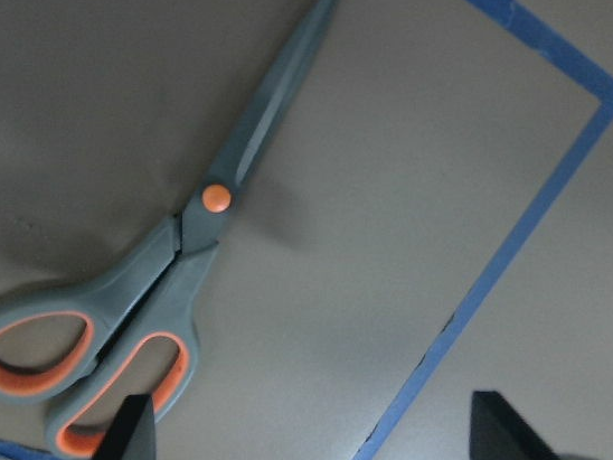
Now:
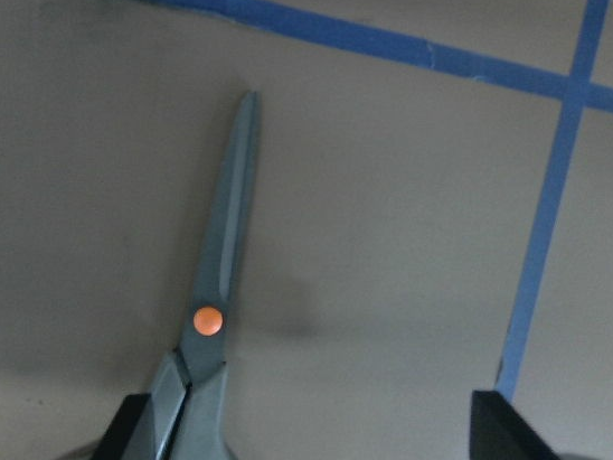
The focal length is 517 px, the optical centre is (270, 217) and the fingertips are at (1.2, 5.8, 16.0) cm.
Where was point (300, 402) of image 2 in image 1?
[271, 298]
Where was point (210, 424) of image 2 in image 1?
[186, 293]
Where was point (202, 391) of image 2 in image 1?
[188, 261]
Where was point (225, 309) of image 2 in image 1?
[235, 192]
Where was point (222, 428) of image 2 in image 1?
[195, 299]
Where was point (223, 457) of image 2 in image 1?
[188, 325]
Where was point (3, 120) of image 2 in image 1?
out of view
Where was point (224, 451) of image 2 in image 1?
[190, 320]
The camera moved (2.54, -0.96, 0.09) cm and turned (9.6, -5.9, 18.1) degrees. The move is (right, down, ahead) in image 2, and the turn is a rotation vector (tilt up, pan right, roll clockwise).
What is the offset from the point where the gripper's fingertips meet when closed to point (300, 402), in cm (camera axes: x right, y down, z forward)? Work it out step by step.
In image 1: (271, 298)
Lens distortion: small
Without the rotation = (271, 298) rotated by (-9.6, 5.9, -18.1) degrees = (365, 376)
Shift in x = 365 - 300 = 65 px
Pixels from centre = 365 - 270 = 95 px
Depth = (focal length * move right - pixels from centre * move ahead) / shift = (517 * 2.54 - 95 * 0.09) / 65 = (1313.18 - 8.55) / 65 = 1304.63 / 65 = 20.1 cm
Right of the camera = (x - centre x) * depth / focal length = (300 - 270) * 20.1 / 517 = 1.2 cm
Down from the camera = (y - centre y) * depth / focal length = (402 - 217) * 20.1 / 517 = 7.2 cm
Offset = (right, down, depth) - fingertips = (1.2, 7.2, 20.1) - (1.2, 5.8, 16.0) = (0.0, 1.4, 4.1) cm
Would closing now pinch that exact spot? no
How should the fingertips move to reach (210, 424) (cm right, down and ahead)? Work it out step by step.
In image 1: (186, 293)
Lens distortion: small
Without the rotation = (186, 293) rotated by (-9.6, 5.9, -18.1) degrees = (279, 397)
Shift in x = 279 - 210 = 69 px
Pixels from centre = 279 - 270 = 9 px
Depth = (focal length * move right - pixels from centre * move ahead) / shift = (517 * 2.54 - 9 * 0.09) / 69 = (1313.18 - 0.81) / 69 = 1312.37 / 69 = 19.0 cm
Right of the camera = (x - centre x) * depth / focal length = (210 - 270) * 19.0 / 517 = -2.2 cm
Down from the camera = (y - centre y) * depth / focal length = (424 - 217) * 19.0 / 517 = 7.6 cm
Offset = (right, down, depth) - fingertips = (-2.2, 7.6, 19.0) - (1.2, 5.8, 16.0) = (-3.4, 1.8, 3.0) cm
Would closing now pinch that exact spot? no
